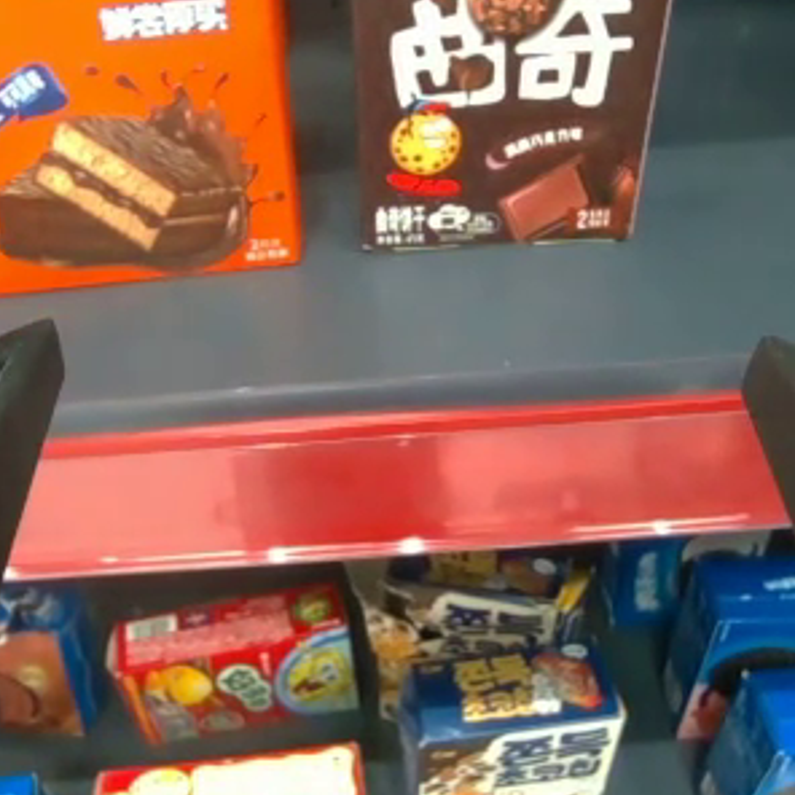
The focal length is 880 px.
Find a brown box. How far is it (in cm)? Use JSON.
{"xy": [508, 6], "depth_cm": 23.2}
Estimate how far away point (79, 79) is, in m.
0.23
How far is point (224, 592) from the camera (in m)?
0.56
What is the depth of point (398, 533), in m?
0.24
